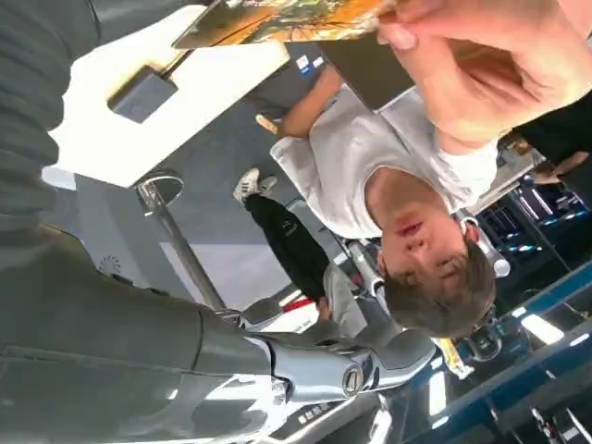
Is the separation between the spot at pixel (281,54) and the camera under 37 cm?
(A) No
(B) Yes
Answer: (A)
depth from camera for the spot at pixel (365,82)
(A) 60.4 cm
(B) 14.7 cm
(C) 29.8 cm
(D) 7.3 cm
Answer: (C)
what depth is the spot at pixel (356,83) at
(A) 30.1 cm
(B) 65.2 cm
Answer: (A)
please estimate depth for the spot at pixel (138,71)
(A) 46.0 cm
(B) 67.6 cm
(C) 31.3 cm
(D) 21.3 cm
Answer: (A)
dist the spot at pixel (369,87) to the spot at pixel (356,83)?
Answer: 1.2 cm
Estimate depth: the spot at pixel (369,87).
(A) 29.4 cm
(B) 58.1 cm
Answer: (A)
